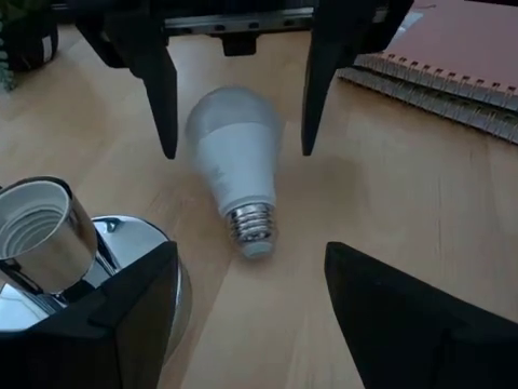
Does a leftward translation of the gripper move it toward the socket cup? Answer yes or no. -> yes
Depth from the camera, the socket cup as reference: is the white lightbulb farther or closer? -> farther
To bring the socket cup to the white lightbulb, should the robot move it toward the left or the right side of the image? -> right
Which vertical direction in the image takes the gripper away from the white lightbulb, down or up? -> down
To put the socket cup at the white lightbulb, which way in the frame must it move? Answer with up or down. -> up
